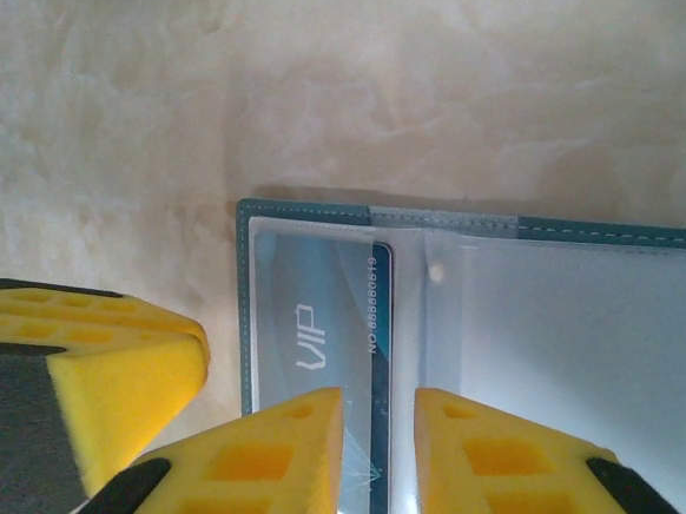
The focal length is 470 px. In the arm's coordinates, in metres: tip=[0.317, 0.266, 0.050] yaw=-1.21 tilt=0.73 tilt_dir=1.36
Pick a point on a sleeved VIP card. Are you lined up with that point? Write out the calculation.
Sleeved VIP card: pixel (312, 325)
Going straight down, the gripper lands at: (455, 365)
Error right in the image ≈ -0.048 m
Error up in the image ≈ 0.003 m
Image right, in the arm's axes = (cos(yaw), sin(yaw)) = (cos(-1.21), sin(-1.21)) = (0.353, -0.936)
Image up, in the arm's axes = (-sin(yaw), cos(yaw)) = (0.936, 0.353)
Move = error right × image right + error up × image up = -0.048 × (0.353, -0.936) + 0.003 × (0.936, 0.353) = (-0.014, 0.046) m
New position = tip + move = (0.317, 0.266) + (-0.014, 0.046) = (0.303, 0.312) m
Distance to move = √((-0.014)² + 0.046²) = 0.048 m
Lined up (within 0.02 m)? 0.048 ≥ 0.02, so no
